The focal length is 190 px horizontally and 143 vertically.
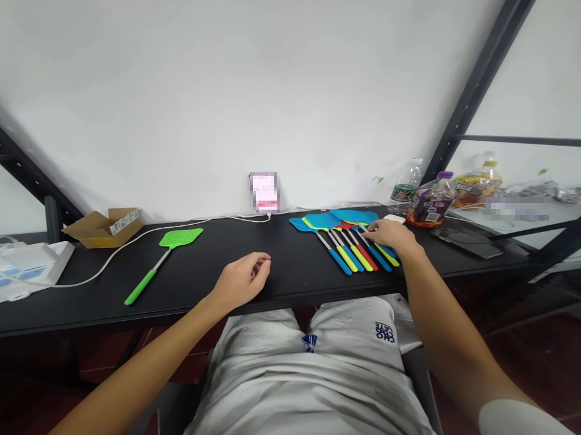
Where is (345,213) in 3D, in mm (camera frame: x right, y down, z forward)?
(183, -18, 648)

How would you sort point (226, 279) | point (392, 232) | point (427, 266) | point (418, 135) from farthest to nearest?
point (418, 135) → point (392, 232) → point (427, 266) → point (226, 279)

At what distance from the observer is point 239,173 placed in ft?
2.036

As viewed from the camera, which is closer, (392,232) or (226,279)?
(226,279)

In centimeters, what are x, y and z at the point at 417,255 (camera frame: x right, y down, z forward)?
(23.1, 9.3, 35.4)

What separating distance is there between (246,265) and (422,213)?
513 mm

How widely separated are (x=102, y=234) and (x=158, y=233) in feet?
0.392

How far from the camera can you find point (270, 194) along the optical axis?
62.3 cm

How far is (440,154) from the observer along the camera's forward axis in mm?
630

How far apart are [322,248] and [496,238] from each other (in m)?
0.480

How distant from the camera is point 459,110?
0.543 meters

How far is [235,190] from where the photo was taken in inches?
24.76

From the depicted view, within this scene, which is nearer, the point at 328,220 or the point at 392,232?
the point at 392,232

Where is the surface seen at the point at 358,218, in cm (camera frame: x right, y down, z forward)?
(21.2, 0.6, 60.7)

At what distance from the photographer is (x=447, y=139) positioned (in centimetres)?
59.1

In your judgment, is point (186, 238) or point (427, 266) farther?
point (186, 238)

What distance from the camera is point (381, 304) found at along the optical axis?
1.664ft

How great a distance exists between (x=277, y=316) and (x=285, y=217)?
1.246 ft

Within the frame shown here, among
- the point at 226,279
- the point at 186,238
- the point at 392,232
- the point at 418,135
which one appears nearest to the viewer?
the point at 226,279

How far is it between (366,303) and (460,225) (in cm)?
69.6

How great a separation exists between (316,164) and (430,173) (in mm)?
404

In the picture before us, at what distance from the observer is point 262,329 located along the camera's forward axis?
0.433 m

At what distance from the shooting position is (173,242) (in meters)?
0.520
